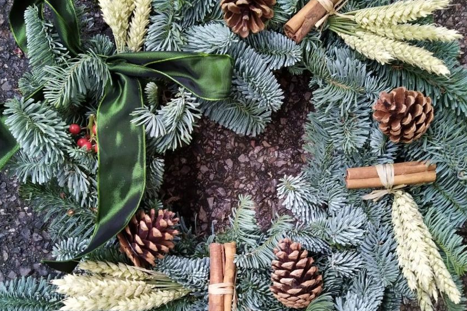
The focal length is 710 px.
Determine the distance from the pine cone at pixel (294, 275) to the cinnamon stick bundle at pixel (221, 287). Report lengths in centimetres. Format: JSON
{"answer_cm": 6.8}
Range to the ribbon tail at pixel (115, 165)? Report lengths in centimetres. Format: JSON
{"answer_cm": 61.6}
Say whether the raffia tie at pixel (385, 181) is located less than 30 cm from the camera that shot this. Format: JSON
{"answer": false}
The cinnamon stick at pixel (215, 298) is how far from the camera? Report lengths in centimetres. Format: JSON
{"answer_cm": 63.2}
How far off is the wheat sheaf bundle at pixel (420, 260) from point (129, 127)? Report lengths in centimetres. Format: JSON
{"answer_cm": 27.1}
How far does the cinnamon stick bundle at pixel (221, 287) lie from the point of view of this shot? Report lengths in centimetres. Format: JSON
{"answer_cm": 63.1}
